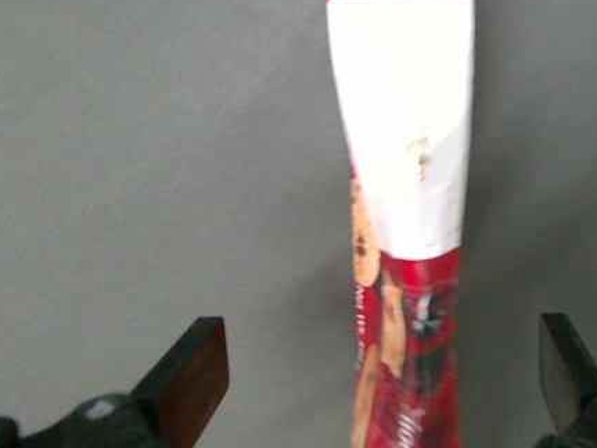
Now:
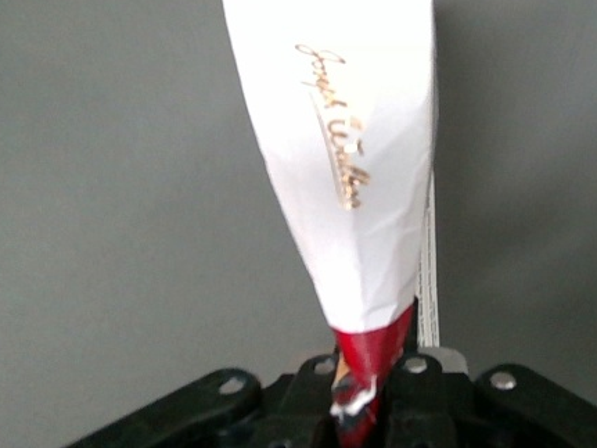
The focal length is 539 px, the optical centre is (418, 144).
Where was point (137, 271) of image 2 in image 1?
[91, 76]
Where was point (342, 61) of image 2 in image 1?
moved
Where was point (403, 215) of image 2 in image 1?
moved
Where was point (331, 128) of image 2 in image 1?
moved
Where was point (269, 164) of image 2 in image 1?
moved
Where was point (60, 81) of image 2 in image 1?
out of view
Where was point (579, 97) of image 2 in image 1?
out of view
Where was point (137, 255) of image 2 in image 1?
[89, 57]
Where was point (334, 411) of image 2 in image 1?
on the gripper
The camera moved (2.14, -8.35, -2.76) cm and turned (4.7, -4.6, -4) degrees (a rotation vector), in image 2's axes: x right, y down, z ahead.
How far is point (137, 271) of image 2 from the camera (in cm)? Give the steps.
Same point in image 1: (91, 76)
Lens distortion: small
Corrected for the turn = (91, 76) rotated by (-4.7, 4.6, 4) degrees = (154, 103)
Disparity in y = 103 - 271 = -168 px
Pixels from centre = 103 - 144 = -41 px
Depth = (focal length · move down - pixels from centre · move ahead) / disparity = (539 · (-8.35) - (-41) · (-2.76)) / (-168) = (-4500.65 - 113.16) / (-168) = -4613.81 / (-168) = 27.5 cm
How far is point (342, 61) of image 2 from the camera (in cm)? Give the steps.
Same point in image 1: it moved, so can't triangulate
Depth ≈ 9.3 cm
